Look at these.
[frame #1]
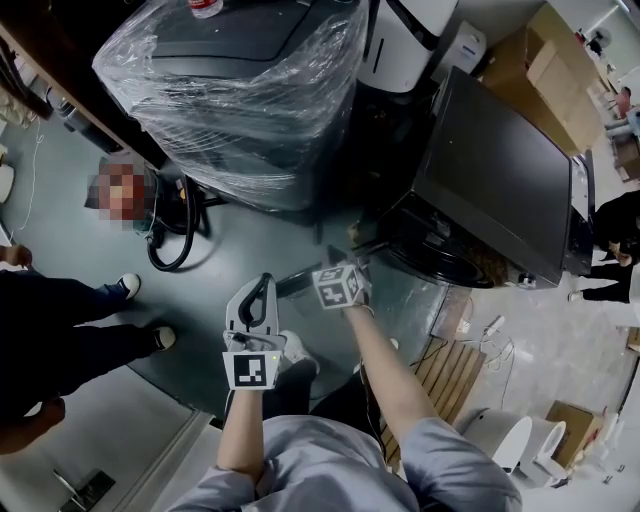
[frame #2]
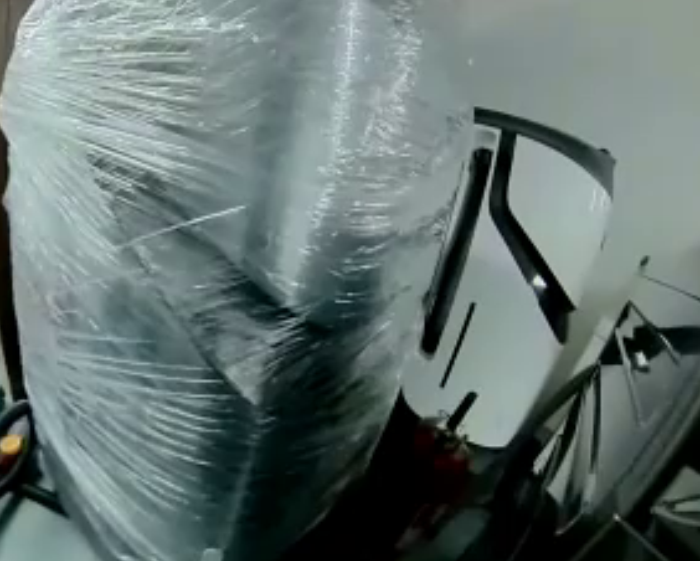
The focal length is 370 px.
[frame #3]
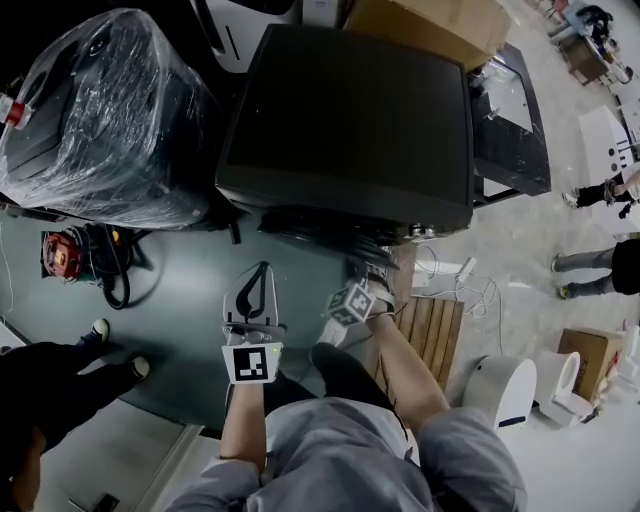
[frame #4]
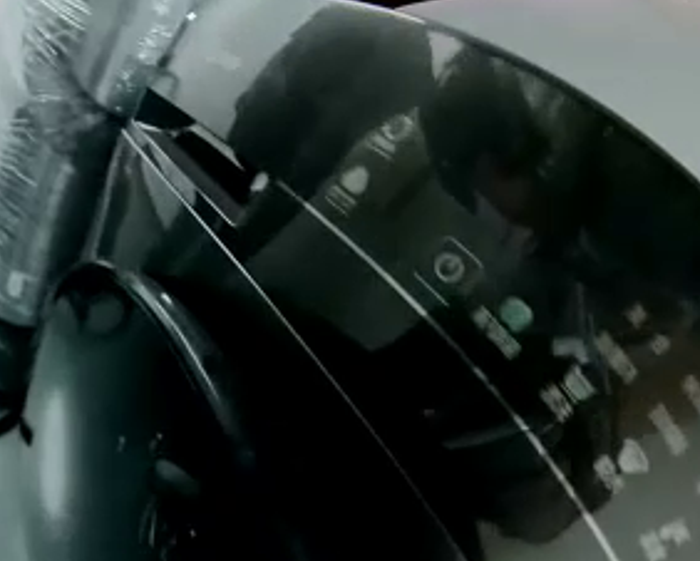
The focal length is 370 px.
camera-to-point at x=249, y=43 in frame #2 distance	11.6 in
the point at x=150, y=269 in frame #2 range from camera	13.0 in
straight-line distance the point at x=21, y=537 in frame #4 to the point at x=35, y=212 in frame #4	23.3 in
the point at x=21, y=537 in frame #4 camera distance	14.7 in
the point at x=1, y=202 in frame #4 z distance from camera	18.0 in
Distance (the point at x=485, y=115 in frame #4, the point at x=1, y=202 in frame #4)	26.9 in
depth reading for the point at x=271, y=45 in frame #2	11.7 in
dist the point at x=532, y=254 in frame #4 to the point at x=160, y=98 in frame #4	10.3 in
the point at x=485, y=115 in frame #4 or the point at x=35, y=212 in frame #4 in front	the point at x=485, y=115 in frame #4
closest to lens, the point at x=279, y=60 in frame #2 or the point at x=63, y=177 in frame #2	the point at x=279, y=60 in frame #2
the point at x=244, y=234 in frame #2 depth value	12.8 in
